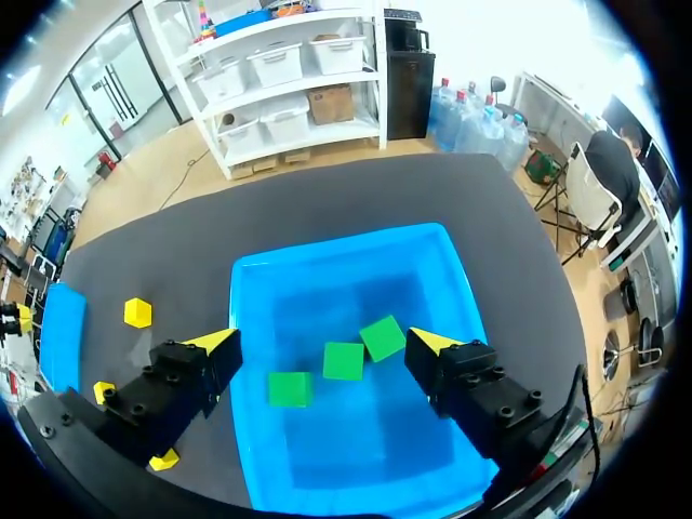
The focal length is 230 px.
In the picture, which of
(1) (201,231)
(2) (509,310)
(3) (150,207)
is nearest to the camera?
(2) (509,310)

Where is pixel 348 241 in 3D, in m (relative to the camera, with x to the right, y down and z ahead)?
(0.012, -0.008, 0.164)

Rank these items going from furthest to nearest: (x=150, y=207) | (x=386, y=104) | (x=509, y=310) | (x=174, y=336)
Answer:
(x=150, y=207)
(x=386, y=104)
(x=174, y=336)
(x=509, y=310)

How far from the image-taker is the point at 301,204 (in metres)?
0.287

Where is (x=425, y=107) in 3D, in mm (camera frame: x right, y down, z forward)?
(618, -968, 1209)

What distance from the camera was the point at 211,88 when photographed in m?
0.893

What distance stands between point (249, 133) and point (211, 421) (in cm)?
142.3

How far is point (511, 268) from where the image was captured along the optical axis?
0.678ft

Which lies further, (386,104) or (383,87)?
(386,104)

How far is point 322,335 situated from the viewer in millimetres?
198

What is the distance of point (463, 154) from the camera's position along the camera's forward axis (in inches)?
12.11

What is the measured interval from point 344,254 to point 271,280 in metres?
0.067

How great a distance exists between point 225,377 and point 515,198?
38.9 centimetres

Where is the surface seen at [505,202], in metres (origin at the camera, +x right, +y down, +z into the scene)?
(0.246, -0.071, 0.252)

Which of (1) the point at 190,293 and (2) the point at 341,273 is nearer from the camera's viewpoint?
(2) the point at 341,273

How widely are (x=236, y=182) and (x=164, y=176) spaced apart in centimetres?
104.1

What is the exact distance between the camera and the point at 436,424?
5.66 inches

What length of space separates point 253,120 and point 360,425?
1464mm

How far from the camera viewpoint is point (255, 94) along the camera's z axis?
0.978m

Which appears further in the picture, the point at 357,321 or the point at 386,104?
the point at 386,104

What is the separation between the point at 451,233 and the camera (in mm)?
240

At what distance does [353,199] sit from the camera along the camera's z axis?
28.1 centimetres

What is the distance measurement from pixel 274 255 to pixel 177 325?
7.04 inches
